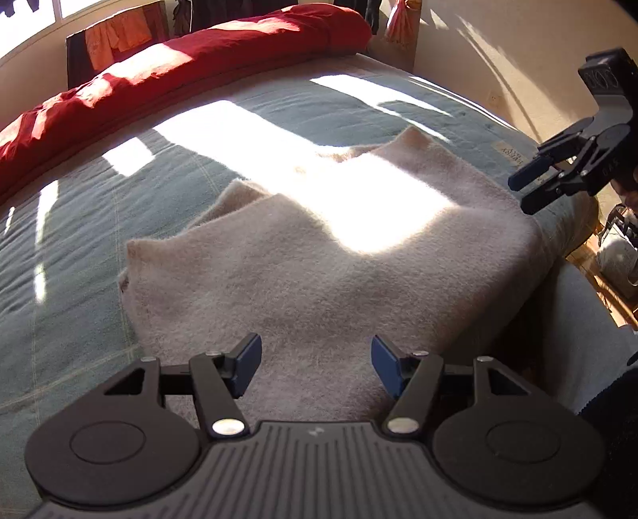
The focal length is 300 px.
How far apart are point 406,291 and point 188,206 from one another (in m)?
0.31

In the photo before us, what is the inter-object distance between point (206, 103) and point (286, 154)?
351 millimetres

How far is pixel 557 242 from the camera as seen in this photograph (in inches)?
12.37

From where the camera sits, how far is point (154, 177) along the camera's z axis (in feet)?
1.43

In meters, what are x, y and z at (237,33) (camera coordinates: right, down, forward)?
(-0.241, -0.722, 0.677)

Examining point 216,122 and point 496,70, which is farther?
point 496,70

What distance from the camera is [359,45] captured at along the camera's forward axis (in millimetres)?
823

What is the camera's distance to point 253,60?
684 millimetres

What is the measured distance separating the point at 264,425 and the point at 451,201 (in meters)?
0.34

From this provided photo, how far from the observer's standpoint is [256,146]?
46.5 cm

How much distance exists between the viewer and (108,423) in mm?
53

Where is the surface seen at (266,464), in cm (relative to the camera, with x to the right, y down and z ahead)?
(-1.0, 3.9, 5.1)

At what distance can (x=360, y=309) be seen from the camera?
0.782ft

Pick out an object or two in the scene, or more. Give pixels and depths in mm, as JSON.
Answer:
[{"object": "red duvet", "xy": [180, 60], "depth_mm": 595}, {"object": "grey-green bedspread", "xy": [80, 240], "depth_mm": 356}, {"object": "fuzzy cream sweater", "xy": [319, 264], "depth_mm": 269}]

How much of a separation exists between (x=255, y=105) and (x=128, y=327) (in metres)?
0.53

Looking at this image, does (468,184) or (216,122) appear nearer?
(468,184)

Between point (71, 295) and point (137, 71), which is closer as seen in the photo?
point (71, 295)

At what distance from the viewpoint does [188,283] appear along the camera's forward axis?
275 millimetres
